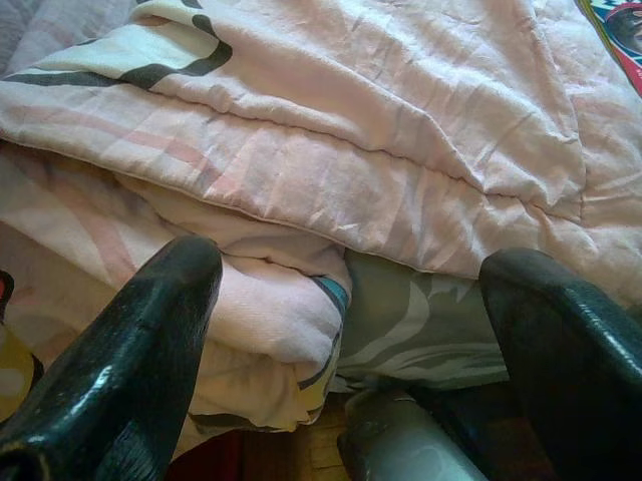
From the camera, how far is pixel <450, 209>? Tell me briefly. 21.2 cm, roughly.
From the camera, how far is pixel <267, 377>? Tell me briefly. 18.4 cm, roughly.
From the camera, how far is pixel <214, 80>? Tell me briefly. 20.2 cm, roughly.
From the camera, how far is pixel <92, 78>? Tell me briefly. 18.5 cm, roughly.
